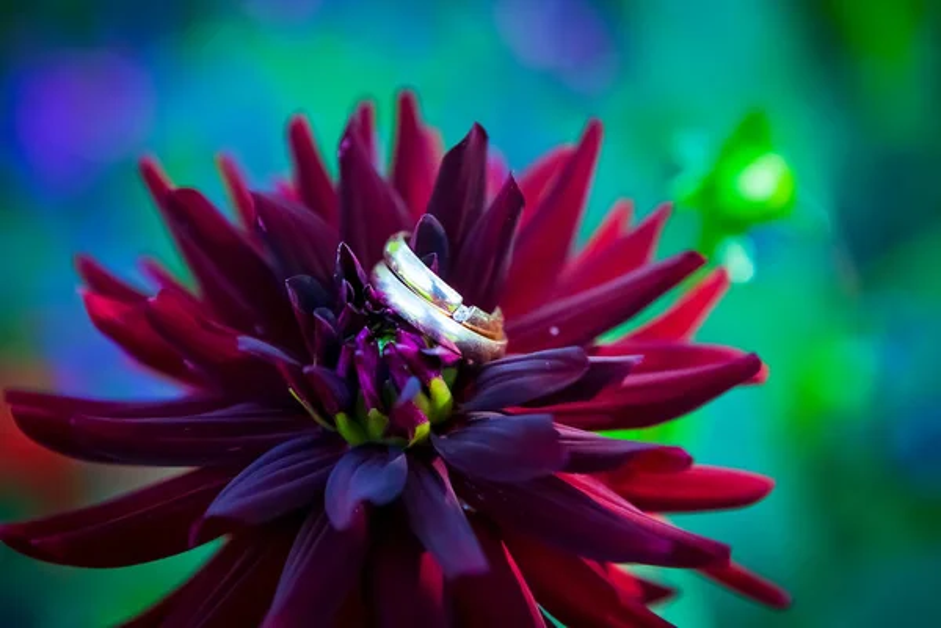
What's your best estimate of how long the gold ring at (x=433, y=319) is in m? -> 0.021m
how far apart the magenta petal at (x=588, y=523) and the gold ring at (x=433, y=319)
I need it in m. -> 0.038m
